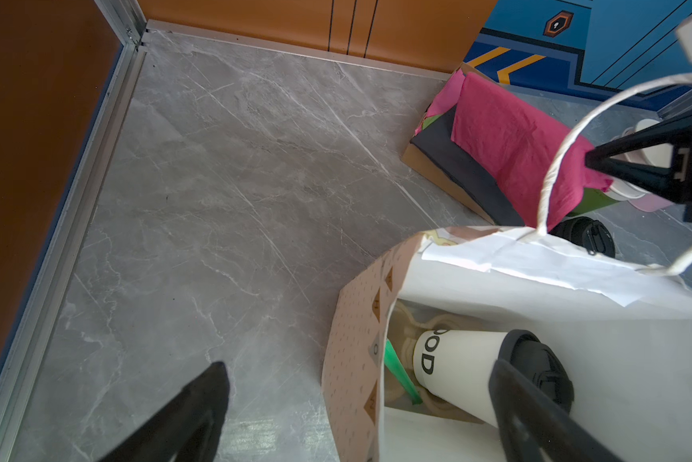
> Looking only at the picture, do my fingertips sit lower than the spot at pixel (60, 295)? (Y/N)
Y.
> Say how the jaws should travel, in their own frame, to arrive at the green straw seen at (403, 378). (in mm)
Measured from the fingertips in the gripper's own frame, the green straw seen at (403, 378) lies 49 millimetres to the right, 186 millimetres down and 129 millimetres forward.
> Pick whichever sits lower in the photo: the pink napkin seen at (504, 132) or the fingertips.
The fingertips are lower in the photo.
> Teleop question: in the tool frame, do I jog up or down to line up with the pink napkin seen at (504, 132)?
To aim directly at the pink napkin seen at (504, 132), the end effector must shift, in its own frame, up.
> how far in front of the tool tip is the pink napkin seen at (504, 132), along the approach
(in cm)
Close to 29 centimetres.
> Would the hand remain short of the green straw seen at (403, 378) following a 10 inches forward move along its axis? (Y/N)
N
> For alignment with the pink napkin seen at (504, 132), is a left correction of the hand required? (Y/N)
N
